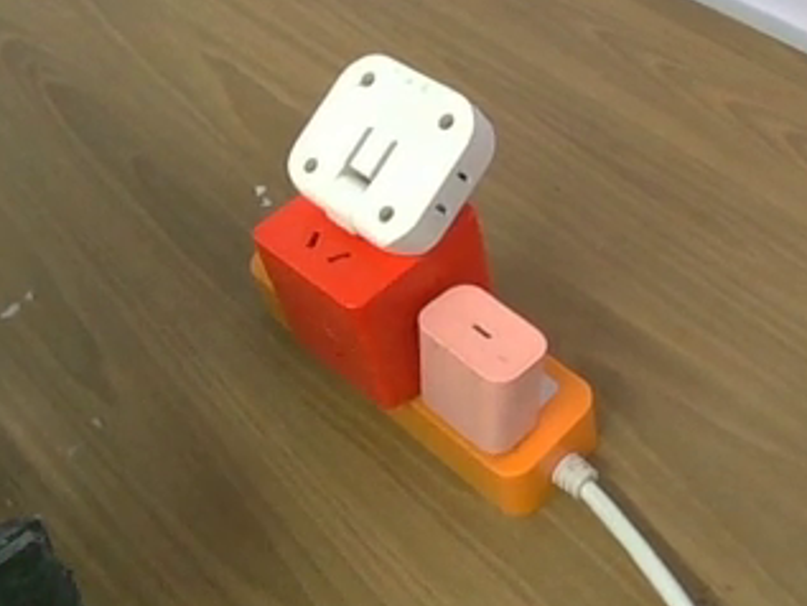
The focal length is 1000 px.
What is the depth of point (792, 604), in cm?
33.9
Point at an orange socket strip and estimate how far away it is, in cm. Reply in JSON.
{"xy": [515, 479], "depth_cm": 34.8}
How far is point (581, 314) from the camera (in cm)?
42.9
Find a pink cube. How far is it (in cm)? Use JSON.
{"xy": [479, 347], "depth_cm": 32.7}
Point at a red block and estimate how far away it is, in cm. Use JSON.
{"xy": [355, 296], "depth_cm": 32.4}
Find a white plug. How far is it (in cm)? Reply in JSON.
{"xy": [395, 148], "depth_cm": 33.1}
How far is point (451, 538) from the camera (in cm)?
36.4
